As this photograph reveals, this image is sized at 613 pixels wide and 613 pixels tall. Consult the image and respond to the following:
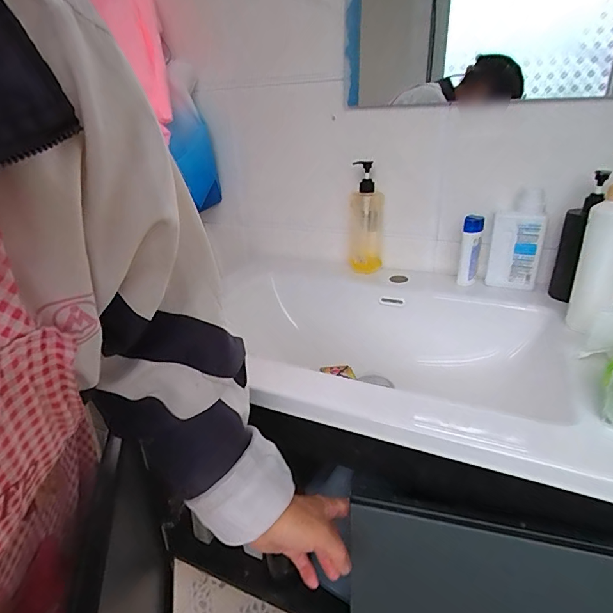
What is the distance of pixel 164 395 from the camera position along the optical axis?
13.63 inches

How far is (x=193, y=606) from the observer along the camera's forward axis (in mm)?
1044

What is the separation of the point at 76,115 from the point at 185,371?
20.5 cm

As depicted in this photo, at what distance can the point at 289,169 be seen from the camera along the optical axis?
94.8cm

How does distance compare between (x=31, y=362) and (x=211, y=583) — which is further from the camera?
(x=211, y=583)

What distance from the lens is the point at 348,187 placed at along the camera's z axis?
33.90 inches

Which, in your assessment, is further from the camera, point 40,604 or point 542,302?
point 542,302

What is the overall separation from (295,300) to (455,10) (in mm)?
2047

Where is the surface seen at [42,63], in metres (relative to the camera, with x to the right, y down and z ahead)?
(-0.119, -0.110, 0.185)

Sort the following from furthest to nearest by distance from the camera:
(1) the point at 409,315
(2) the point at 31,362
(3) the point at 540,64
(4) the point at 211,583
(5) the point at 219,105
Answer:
(3) the point at 540,64 → (4) the point at 211,583 → (5) the point at 219,105 → (1) the point at 409,315 → (2) the point at 31,362

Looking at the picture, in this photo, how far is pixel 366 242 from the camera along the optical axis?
2.878ft

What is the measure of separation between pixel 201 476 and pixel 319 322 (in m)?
0.536

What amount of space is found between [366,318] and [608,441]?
48.1 centimetres

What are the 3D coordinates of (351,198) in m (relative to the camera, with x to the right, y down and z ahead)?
(0.095, -0.227, 0.864)

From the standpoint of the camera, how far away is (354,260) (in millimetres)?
879

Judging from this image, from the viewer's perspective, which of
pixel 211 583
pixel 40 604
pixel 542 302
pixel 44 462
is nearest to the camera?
pixel 44 462

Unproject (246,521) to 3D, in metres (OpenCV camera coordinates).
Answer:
(-0.054, 0.192, 0.368)

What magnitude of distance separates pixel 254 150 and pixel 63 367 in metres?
0.831

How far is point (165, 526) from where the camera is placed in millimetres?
732

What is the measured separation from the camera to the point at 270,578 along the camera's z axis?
2.427 ft

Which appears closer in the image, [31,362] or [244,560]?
[31,362]

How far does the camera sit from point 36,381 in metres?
0.222

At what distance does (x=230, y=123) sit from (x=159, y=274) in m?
0.790
